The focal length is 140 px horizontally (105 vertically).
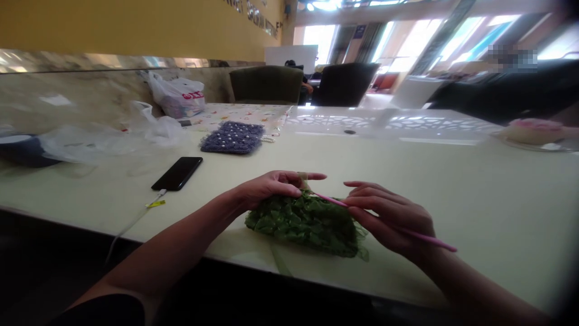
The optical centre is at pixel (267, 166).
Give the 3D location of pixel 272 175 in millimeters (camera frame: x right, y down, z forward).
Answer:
(8, 20, 231)

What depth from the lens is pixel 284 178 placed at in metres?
0.238

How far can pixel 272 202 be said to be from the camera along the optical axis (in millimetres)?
214

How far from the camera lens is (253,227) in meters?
0.221

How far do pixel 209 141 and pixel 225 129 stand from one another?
131 mm

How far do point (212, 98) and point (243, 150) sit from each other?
1.309 metres

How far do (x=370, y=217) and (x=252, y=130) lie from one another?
580mm

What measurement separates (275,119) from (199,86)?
0.588 metres

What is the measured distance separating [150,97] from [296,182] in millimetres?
1073

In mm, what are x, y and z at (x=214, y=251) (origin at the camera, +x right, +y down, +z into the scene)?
(-92, 199, 246)

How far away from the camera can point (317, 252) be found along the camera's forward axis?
204 millimetres

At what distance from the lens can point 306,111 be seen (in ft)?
18.367

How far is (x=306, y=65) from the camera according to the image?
263.5 cm

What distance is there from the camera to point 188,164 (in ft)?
1.469

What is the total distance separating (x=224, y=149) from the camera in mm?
510

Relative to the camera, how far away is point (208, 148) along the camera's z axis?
1.741 feet

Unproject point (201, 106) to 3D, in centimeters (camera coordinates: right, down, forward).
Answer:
(-44.9, -54.1, 96.0)

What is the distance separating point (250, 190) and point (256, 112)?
2.985 feet
